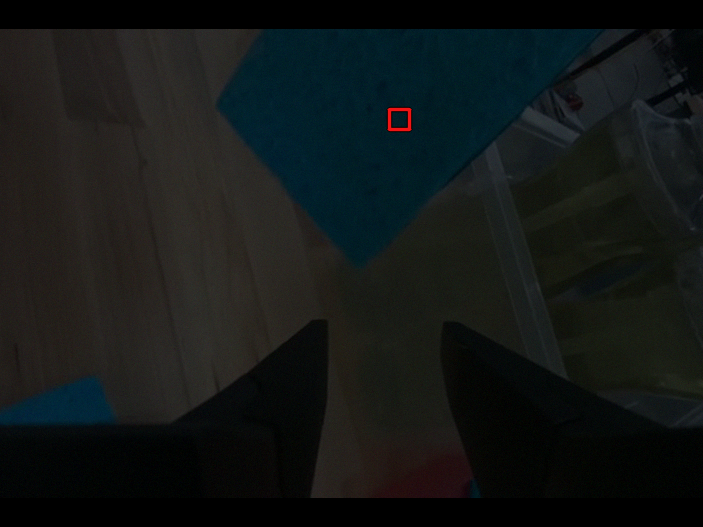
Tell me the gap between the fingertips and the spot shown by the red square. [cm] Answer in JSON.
{"result_cm": 5.4}
